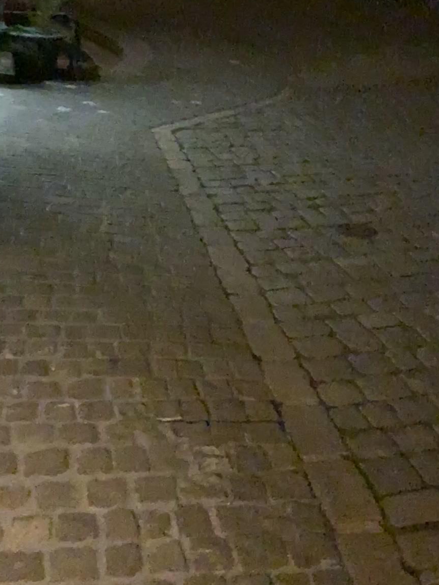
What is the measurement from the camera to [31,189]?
384cm

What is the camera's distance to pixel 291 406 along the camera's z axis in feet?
7.83

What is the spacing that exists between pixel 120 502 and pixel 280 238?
1.92m

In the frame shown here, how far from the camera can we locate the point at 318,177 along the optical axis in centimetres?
457

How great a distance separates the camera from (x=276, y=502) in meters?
2.00

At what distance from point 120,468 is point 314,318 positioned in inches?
43.8

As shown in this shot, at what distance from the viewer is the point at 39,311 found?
273cm

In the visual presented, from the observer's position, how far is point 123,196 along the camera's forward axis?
12.9 feet

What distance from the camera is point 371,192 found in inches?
171

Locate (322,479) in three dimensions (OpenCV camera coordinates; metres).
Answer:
(0.26, 0.47, 2.09)

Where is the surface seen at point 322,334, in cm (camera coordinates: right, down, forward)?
(36, 14, 282)

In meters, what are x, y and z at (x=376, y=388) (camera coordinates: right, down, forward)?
(0.48, 0.29, 2.53)

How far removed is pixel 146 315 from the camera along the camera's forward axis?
281cm

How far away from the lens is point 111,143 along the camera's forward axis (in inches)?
187
